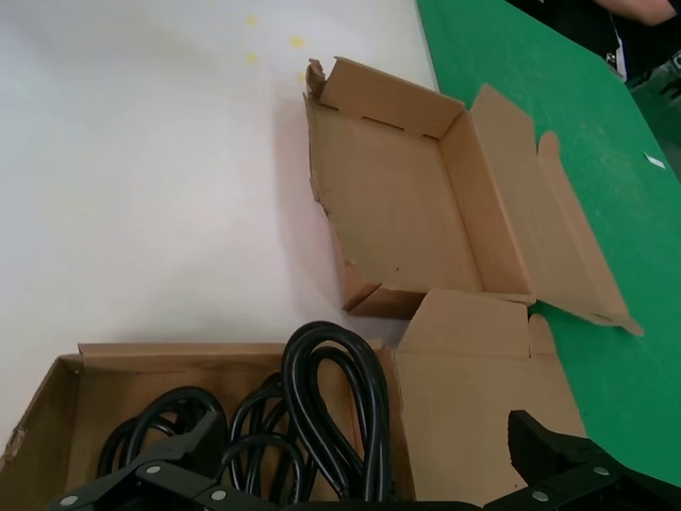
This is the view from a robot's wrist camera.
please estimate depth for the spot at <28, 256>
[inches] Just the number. 10.0
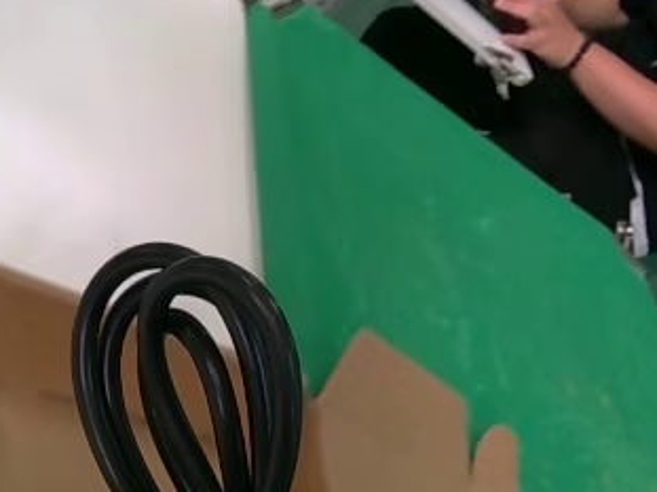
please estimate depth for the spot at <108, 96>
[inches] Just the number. 20.3
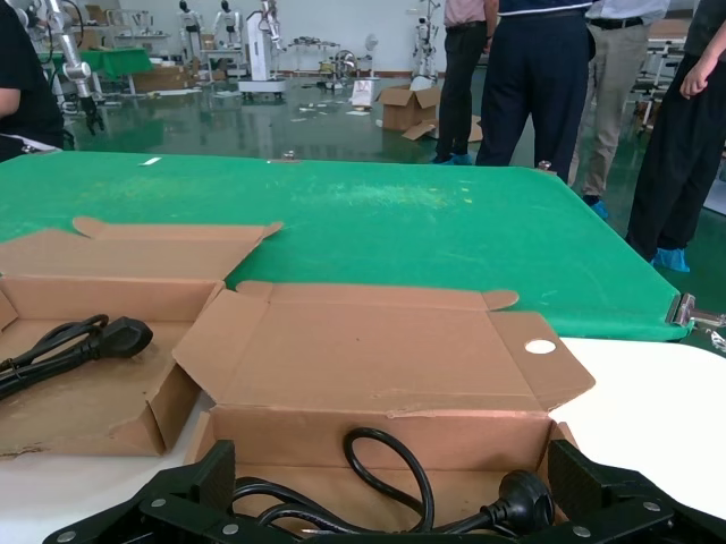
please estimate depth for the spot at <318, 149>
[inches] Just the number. 156.5
